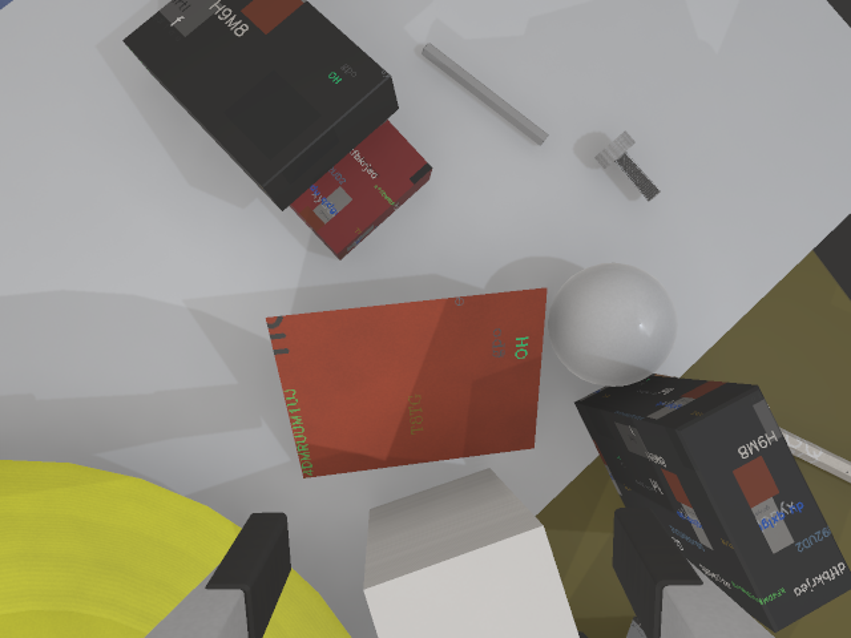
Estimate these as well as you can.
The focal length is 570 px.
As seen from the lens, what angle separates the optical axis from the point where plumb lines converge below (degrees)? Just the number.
5
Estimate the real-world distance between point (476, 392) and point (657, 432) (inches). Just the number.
2.5
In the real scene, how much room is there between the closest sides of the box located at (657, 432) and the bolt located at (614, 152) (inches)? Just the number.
2.6
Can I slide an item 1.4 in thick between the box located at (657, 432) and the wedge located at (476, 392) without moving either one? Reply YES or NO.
NO
